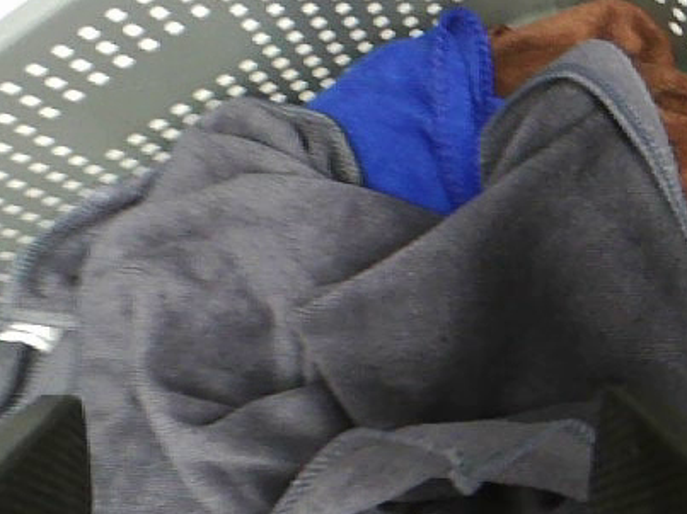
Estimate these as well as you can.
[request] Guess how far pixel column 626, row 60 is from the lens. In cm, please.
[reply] 23.7 cm.
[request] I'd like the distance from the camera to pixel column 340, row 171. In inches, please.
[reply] 11.4 in.
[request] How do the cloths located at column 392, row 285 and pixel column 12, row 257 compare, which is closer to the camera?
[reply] The cloths located at column 392, row 285.
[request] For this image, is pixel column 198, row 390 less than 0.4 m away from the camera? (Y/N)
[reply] Y.
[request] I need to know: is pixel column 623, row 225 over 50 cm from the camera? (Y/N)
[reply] N.
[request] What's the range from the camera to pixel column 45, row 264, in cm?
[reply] 32.9 cm.
